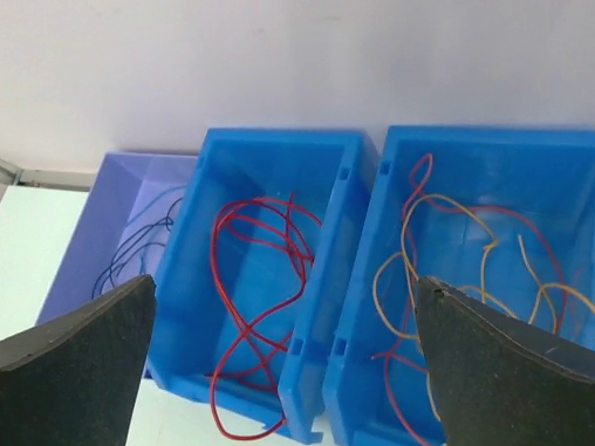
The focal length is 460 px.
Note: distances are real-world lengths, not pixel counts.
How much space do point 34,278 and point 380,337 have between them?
48.7cm

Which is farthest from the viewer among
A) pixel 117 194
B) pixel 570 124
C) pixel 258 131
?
pixel 117 194

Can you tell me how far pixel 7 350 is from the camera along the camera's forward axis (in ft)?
0.272

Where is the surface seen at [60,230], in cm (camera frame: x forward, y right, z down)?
(62.1, -32.7, 1.0)

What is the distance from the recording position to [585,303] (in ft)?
0.889

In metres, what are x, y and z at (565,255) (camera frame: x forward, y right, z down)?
(0.365, 0.213, 0.026)

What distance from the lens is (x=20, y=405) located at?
0.072 m

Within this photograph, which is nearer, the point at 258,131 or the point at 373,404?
the point at 373,404

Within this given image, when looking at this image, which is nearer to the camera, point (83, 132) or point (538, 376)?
point (538, 376)

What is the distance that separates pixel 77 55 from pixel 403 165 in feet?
0.898

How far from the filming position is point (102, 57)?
1.177ft

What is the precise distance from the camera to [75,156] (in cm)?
59.9

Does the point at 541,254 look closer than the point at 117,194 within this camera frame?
Yes

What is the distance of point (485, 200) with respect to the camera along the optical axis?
40.0cm

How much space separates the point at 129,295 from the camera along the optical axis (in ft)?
0.399

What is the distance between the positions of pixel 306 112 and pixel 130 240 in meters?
0.307

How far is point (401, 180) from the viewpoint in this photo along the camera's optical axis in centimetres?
35.9

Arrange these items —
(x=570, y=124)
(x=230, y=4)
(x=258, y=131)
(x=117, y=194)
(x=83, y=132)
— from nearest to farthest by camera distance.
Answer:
(x=230, y=4) → (x=570, y=124) → (x=258, y=131) → (x=83, y=132) → (x=117, y=194)

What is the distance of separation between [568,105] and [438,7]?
113 mm

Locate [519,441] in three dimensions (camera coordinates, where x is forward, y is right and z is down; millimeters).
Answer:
(82, 40, 39)

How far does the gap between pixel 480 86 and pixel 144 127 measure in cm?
32.0

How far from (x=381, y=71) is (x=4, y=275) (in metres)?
0.598

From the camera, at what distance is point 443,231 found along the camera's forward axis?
0.416m
